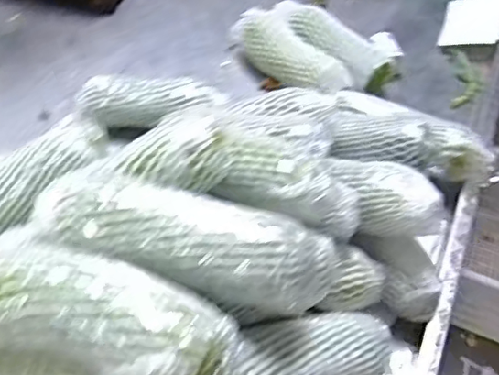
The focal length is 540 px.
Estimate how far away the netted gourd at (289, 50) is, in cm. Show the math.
Edges: (248, 9), (352, 87)
Actual size ~ 20.4 cm
Size in the image = sqrt((352 - 248)**2 + (87 - 9)**2) = 130 px
Distance from the camera = focal length * actual size / size in the image = 540 * 20.4 / 130 = 84.7 cm
